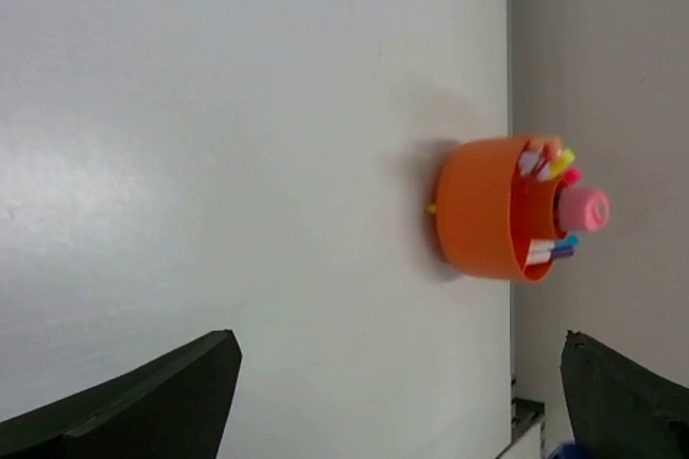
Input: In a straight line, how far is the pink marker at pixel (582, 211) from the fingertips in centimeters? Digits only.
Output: 41.9
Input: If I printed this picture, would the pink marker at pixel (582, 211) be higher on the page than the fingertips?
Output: yes
